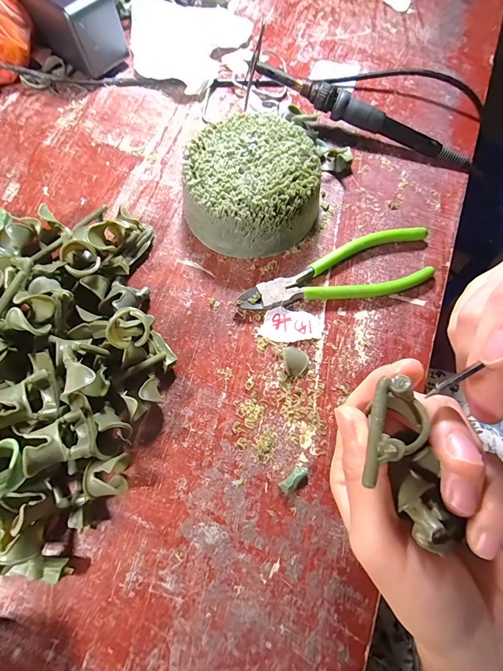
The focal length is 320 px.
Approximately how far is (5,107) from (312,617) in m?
0.48

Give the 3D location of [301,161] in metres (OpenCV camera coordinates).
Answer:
(0.036, -0.126, 0.230)

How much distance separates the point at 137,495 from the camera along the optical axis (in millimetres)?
199

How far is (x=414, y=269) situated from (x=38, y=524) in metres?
0.31

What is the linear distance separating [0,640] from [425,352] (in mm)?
314

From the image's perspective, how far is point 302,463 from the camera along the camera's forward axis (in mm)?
207

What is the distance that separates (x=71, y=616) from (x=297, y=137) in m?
0.34

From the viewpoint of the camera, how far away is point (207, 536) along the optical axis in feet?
0.63

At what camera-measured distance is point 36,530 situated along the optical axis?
0.591 feet

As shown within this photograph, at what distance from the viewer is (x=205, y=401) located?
0.717ft

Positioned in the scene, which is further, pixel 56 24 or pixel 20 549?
pixel 56 24

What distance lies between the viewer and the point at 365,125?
0.28m

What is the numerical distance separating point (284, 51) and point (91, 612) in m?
0.50

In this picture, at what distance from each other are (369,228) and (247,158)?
116mm

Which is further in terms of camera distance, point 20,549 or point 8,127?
point 8,127

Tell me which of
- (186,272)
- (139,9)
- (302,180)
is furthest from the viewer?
(139,9)

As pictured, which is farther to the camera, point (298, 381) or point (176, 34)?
point (176, 34)

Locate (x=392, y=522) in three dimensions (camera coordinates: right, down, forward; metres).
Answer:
(0.053, 0.070, 0.119)

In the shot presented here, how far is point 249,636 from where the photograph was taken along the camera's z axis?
177 millimetres

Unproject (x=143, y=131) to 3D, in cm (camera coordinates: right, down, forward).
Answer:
(-10.1, -19.1, 29.7)

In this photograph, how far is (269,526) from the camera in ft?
0.64

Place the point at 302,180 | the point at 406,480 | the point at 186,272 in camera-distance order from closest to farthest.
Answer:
1. the point at 406,480
2. the point at 302,180
3. the point at 186,272

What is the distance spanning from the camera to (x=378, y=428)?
0.355 feet
